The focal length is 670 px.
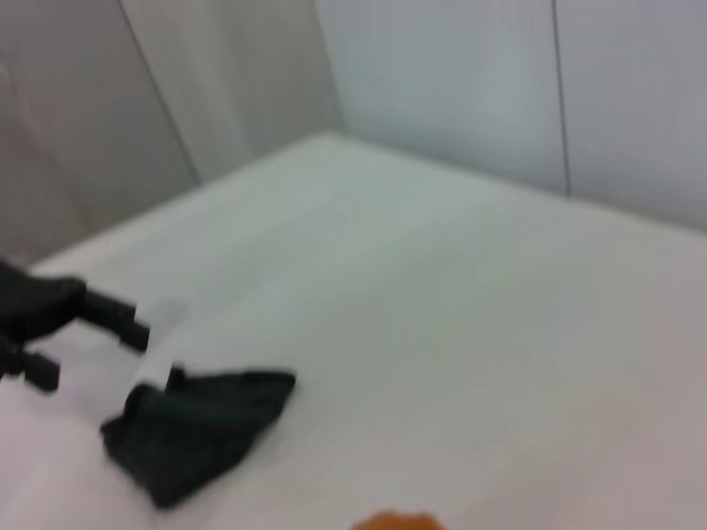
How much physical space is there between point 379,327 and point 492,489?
0.18 m

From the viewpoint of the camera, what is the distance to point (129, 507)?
16.44 inches

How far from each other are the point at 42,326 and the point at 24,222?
1.13 meters

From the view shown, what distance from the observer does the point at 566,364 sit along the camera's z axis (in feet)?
1.42

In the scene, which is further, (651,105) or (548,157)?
(548,157)

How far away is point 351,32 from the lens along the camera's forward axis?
83.7 centimetres

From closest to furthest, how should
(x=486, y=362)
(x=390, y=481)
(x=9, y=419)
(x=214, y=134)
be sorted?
(x=390, y=481) < (x=486, y=362) < (x=9, y=419) < (x=214, y=134)

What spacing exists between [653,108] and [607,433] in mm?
282

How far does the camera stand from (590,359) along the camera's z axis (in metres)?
0.43

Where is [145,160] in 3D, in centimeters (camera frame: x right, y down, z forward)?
(-47.7, -23.6, 149.1)

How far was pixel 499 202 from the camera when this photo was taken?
64.0cm

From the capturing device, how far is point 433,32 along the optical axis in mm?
711

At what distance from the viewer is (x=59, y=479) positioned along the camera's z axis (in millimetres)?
455

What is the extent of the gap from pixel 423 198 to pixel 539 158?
0.396 ft

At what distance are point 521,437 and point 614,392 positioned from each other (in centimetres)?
6.5

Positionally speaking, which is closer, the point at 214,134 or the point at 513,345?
the point at 513,345

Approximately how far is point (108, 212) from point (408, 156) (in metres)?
0.95

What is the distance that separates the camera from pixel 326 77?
953mm

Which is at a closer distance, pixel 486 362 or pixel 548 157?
pixel 486 362

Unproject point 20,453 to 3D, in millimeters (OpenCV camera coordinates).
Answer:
(-247, 135, 489)

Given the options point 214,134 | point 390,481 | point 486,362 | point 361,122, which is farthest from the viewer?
point 214,134

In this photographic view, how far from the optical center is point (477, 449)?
0.39 meters

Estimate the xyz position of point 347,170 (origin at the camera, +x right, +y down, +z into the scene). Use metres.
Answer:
(-0.016, -0.115, 0.797)
